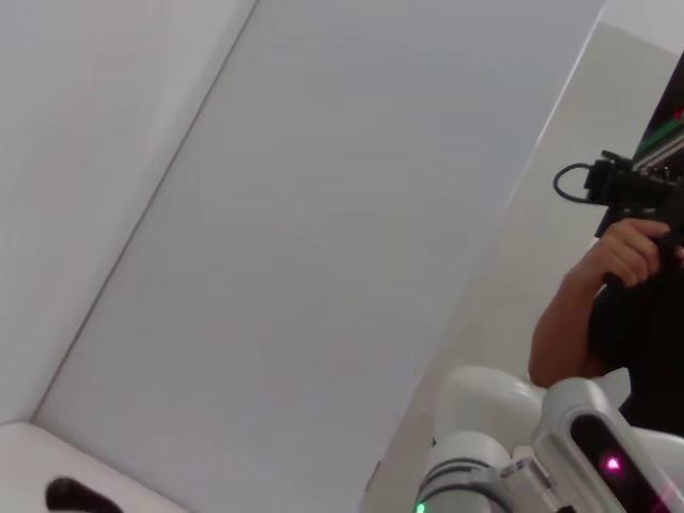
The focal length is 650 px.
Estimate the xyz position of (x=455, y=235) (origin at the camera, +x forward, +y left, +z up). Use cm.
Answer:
(71.4, -13.3, 2.6)

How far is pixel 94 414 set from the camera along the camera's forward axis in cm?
71.8

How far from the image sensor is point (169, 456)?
2.343 ft

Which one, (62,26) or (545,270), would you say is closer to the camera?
(62,26)

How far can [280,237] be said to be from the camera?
721 millimetres

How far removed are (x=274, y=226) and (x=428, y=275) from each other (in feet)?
0.585

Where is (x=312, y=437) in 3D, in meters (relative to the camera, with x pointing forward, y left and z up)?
(0.708, 0.024, -0.194)

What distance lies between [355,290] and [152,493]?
1.019 feet

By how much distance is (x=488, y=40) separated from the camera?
28.29 inches

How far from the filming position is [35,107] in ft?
1.605

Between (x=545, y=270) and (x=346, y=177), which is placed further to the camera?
(x=545, y=270)

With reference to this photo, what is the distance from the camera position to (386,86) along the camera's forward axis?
724mm

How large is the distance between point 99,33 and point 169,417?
404 mm

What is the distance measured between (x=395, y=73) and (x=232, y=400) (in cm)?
40.3

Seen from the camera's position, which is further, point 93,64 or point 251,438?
point 251,438

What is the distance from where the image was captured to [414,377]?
0.707 m

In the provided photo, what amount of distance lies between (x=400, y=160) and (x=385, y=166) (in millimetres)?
18

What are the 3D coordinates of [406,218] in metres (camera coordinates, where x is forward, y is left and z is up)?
(0.717, -0.079, 0.045)

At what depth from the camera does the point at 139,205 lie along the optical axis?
2.350ft

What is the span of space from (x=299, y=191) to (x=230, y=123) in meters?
0.108

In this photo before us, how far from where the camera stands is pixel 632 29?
1.537 metres

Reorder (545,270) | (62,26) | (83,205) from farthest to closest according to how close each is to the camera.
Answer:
(545,270), (83,205), (62,26)

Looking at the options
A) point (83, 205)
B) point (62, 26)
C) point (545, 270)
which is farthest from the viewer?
point (545, 270)
